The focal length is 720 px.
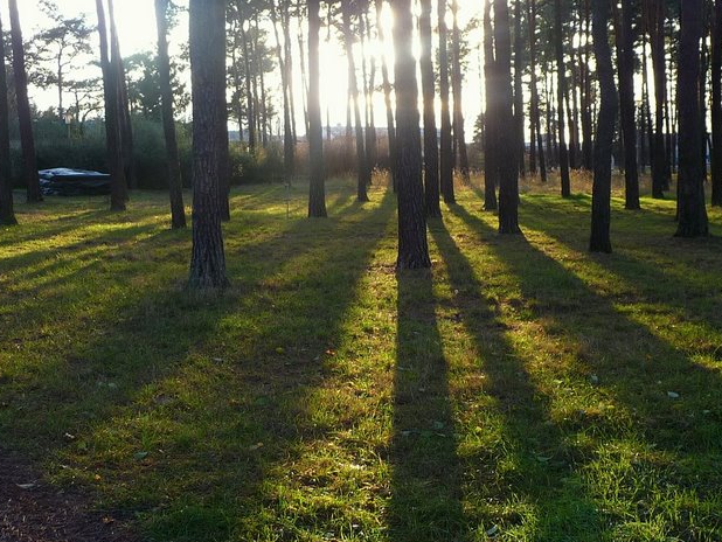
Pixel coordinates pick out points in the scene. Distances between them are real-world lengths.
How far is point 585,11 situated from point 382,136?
2860cm

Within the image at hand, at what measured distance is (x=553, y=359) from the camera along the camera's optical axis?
5932 millimetres

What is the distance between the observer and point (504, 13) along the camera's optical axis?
44.3ft

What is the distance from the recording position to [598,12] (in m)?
11.6

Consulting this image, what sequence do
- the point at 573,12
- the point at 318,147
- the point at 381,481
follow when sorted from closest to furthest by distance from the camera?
the point at 381,481, the point at 318,147, the point at 573,12

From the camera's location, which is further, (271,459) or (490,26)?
(490,26)

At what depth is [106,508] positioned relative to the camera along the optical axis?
12.2ft

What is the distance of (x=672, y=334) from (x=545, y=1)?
84.0 feet

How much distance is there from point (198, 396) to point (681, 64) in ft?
35.0

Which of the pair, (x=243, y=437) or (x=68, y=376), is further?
(x=68, y=376)

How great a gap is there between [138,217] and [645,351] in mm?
15635

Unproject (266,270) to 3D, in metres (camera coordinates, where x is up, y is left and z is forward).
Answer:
(0.03, 1.32, 10.38)

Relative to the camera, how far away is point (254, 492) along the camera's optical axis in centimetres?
378

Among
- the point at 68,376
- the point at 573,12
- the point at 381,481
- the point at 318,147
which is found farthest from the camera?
the point at 573,12

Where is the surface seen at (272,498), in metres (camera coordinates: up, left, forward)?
(-1.11, 0.43, 3.73)

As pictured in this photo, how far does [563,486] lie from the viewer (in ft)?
12.2

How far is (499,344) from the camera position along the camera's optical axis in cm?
648

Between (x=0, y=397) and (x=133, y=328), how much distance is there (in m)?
1.95

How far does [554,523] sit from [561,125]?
28.1 m

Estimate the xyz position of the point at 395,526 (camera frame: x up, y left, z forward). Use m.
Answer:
(-1.16, -0.16, 3.43)

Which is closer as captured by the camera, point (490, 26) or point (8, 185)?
point (8, 185)

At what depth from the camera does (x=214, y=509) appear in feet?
11.7

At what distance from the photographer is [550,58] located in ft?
119
